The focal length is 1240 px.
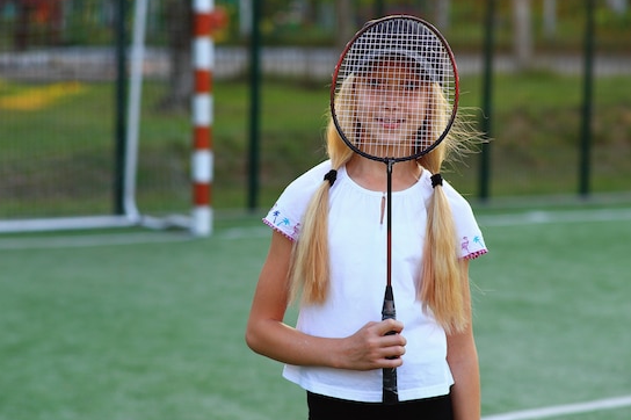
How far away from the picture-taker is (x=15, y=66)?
10369 mm

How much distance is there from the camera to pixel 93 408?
5.40 meters

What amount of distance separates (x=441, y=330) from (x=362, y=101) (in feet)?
1.84

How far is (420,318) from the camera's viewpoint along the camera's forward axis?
2.83 meters

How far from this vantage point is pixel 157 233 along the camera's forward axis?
10.2 m

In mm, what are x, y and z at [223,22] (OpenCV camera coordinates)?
(-928, -1884, 12466)

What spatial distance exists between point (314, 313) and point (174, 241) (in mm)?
6989

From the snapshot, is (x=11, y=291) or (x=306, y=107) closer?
(x=11, y=291)

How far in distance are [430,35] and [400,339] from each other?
732 millimetres

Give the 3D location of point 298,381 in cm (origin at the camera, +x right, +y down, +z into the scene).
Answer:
(-4, 40, 292)

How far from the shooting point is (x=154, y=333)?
268 inches

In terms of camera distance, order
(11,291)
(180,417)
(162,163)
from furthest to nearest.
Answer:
(162,163) → (11,291) → (180,417)

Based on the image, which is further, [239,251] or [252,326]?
[239,251]

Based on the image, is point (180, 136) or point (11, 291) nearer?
point (11, 291)

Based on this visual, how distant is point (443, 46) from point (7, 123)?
8.22 m

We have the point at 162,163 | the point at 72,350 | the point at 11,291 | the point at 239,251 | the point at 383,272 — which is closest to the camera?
the point at 383,272

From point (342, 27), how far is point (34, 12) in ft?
11.5

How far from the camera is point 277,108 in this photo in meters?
12.1

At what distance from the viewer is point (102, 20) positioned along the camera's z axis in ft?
35.5

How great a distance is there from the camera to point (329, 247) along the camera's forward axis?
283 centimetres

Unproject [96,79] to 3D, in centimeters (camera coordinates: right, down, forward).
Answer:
(-191, -114, 1085)

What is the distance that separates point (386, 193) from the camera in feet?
9.33

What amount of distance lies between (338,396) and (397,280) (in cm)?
30
